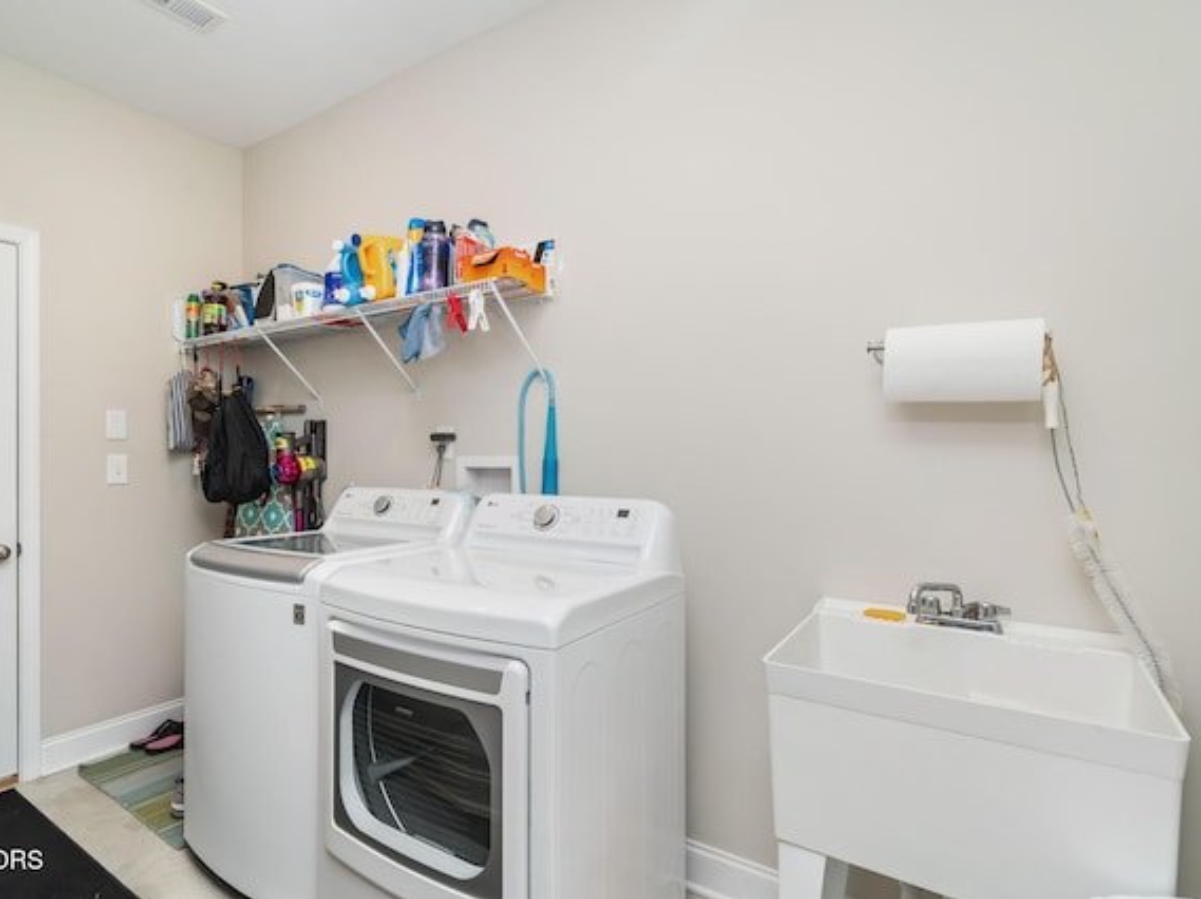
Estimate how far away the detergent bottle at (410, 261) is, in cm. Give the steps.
Edge pixels: (414, 217), (407, 295)
True span: about 25.6 cm
Apparent span = sqrt((414 - 407)^2 + (295 - 217)^2) = 78 px
Focal length: about 660 px
Depth = focal length * true span / apparent span = 660 * 25.6 / 78 = 216.6 cm
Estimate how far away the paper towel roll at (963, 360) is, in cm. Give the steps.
Edge pixels: (881, 361), (1043, 361)
True span: about 32.7 cm
Apparent span = 1043 - 881 = 162 px
Depth = focal length * true span / apparent span = 660 * 32.7 / 162 = 133.2 cm
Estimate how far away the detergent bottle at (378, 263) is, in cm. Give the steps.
Edge pixels: (380, 234), (380, 300)
True span: about 22.4 cm
Apparent span = 300 - 234 = 66 px
Depth = focal length * true span / apparent span = 660 * 22.4 / 66 = 224.0 cm
